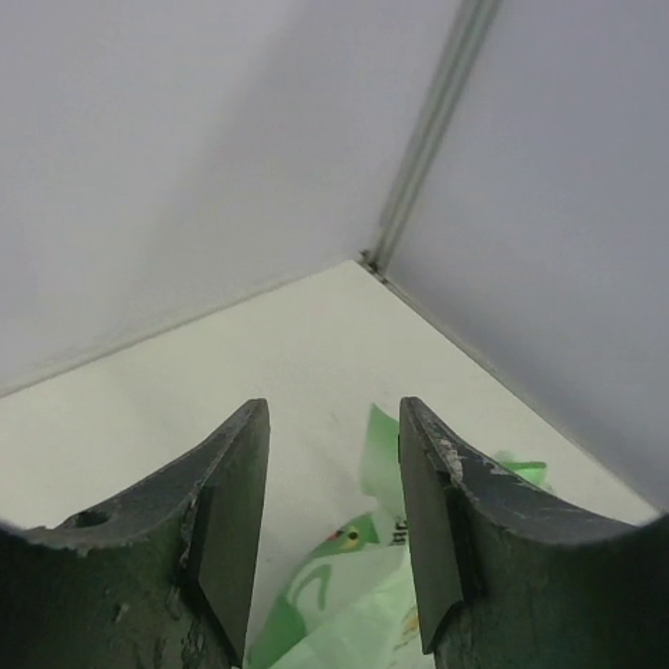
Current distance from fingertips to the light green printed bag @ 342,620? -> 24.9 centimetres
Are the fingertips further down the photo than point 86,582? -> no
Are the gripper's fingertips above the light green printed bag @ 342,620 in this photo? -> yes
